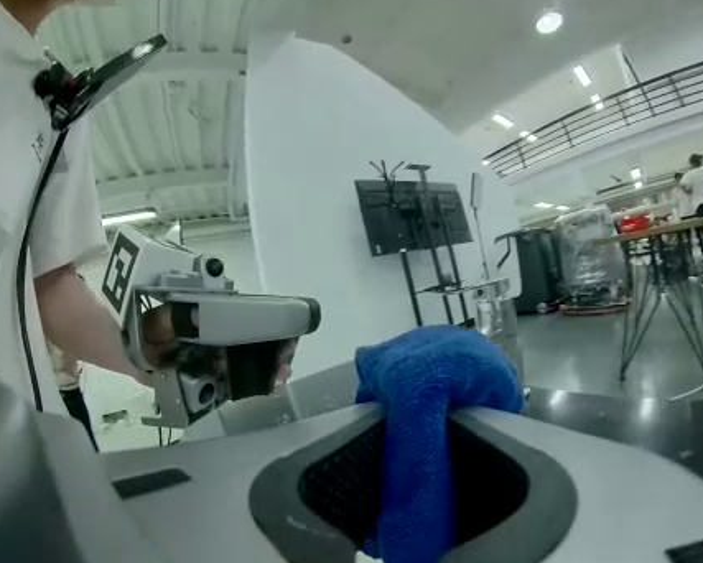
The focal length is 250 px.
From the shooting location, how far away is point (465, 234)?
230.9 cm

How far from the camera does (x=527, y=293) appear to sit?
241.6 cm

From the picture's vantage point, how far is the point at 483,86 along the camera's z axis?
15.407ft

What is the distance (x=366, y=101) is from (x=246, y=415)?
9.644ft

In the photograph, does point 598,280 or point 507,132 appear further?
point 507,132

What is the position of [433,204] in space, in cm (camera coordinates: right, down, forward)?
(74.2, -72.2, 216.2)

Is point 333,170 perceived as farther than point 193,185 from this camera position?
No

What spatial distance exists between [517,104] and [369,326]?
7571mm

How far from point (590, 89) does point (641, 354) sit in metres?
7.920

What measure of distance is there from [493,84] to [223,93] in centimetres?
628.3

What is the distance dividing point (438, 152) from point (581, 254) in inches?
81.00

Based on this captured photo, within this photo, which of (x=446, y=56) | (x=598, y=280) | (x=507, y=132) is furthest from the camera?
(x=507, y=132)

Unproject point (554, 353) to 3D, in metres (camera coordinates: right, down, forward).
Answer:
(1.402, 0.528, 1.342)

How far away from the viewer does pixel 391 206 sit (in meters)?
1.921

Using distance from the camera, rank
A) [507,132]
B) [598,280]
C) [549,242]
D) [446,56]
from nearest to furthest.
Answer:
[598,280] < [549,242] < [446,56] < [507,132]

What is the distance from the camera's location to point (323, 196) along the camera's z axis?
2051mm

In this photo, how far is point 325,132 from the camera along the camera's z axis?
2.116 metres

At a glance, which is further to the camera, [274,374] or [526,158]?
[526,158]

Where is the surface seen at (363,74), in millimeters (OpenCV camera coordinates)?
(3, -2392, 2438)

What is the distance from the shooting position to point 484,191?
306.9 cm

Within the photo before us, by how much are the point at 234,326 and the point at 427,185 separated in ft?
7.544

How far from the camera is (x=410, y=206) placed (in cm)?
208.1

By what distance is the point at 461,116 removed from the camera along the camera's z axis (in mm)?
5788
